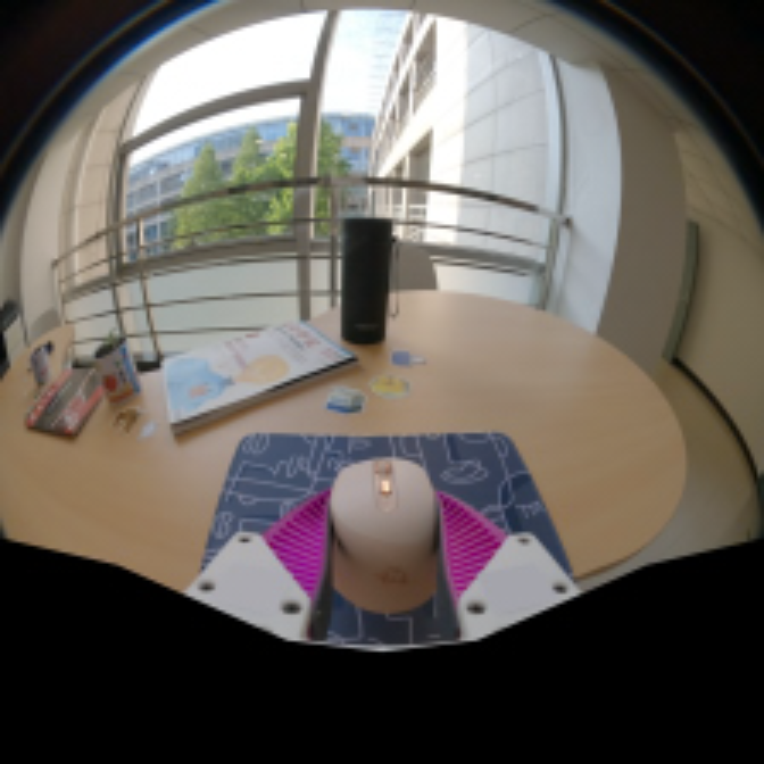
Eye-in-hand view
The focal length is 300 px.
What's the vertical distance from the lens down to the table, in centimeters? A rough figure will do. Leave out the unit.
23
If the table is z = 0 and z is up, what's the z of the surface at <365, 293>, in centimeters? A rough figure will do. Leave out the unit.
9
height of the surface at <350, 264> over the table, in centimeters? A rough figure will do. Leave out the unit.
14
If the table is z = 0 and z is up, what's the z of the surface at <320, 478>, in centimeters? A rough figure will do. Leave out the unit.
0
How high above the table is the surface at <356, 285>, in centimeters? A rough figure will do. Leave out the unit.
11
